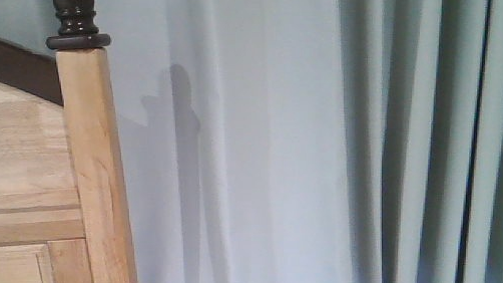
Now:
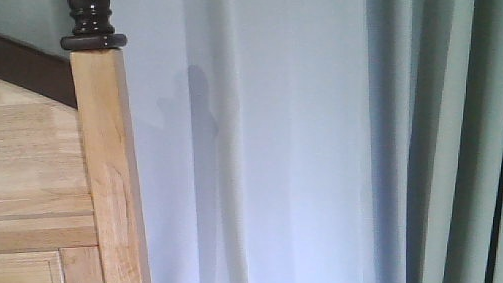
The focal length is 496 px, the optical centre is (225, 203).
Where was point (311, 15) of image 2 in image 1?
[287, 16]
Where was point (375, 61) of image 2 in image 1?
[349, 60]
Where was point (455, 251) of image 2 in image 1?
[428, 241]
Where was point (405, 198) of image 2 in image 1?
[379, 191]
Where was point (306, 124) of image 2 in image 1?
[284, 121]
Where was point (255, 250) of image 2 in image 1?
[236, 241]
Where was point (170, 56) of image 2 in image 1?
[153, 55]
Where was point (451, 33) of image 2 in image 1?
[421, 33]
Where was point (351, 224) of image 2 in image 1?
[328, 215]
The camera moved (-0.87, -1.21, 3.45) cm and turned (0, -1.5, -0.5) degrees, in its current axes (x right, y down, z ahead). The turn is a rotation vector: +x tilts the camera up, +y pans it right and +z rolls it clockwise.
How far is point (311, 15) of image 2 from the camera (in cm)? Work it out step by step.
Same point in image 1: (287, 16)
Lens distortion: small
Without the rotation = (287, 16) rotated by (0, 1.5, 0.5) degrees = (302, 16)
Parallax in x = 302 - 311 = -9 px, too small to triangulate
Depth ~ 80.3 cm
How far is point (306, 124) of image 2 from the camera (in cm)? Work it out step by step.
Same point in image 1: (284, 121)
Lens distortion: small
Without the rotation = (284, 121) rotated by (0, 1.5, 0.5) degrees = (298, 121)
Parallax in x = 298 - 306 = -8 px, too small to triangulate
Depth ~ 84.7 cm
